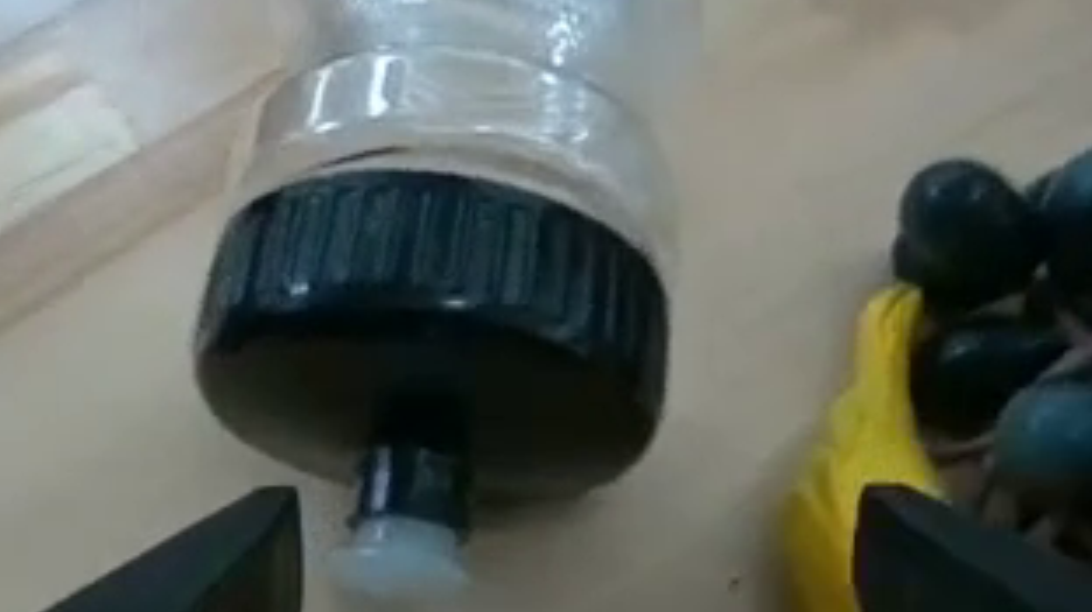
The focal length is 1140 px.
> Check whether the black lid at (432,323) measures more than 100 mm from side to side. Reply YES or NO.
NO
> Compute the depth of the black lid at (432,323) in camera coordinates. Reply in plain English.
Around 136 mm.
